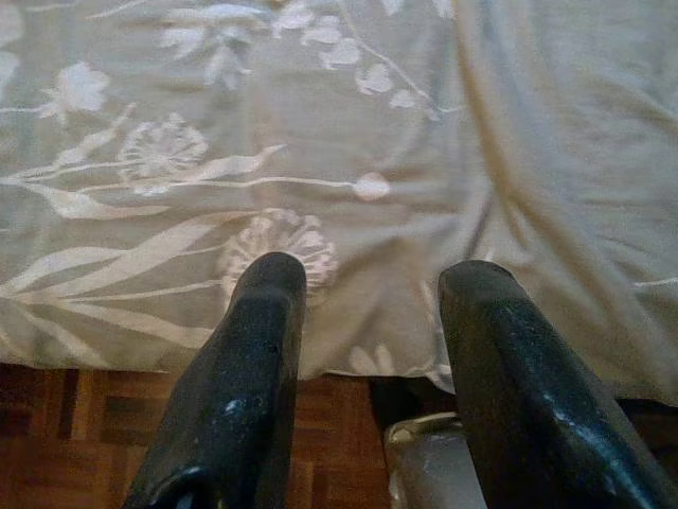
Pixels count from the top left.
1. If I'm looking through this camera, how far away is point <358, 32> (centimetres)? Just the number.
27.8
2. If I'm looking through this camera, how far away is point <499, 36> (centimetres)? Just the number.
26.7
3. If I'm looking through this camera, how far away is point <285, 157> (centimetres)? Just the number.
27.0
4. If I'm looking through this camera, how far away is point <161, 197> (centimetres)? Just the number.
27.6
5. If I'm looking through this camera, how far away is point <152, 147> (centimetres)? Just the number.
28.2
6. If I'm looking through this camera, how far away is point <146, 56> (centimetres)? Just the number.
29.4
